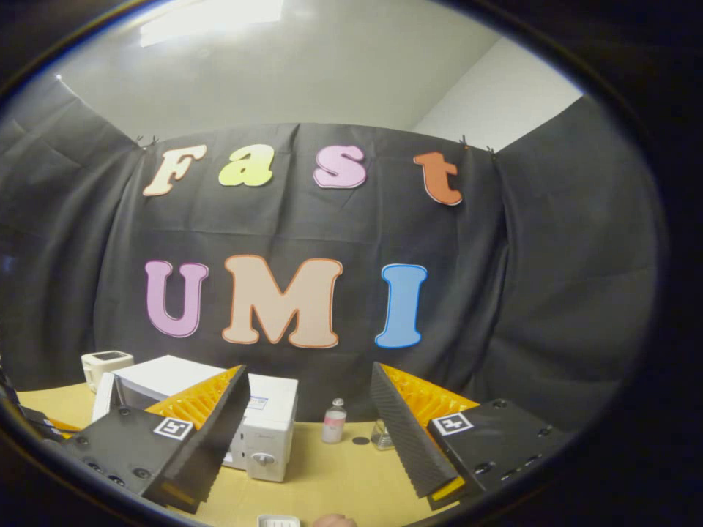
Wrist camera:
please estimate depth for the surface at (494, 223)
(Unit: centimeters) The depth is 77.7 cm.
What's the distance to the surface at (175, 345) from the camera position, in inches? I'd say 22.5 in.
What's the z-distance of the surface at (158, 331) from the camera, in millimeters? 568 mm, roughly.
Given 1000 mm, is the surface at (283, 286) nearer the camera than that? yes
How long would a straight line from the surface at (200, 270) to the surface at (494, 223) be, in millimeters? Roughly 1074 mm in a straight line.
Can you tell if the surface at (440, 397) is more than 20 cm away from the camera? no
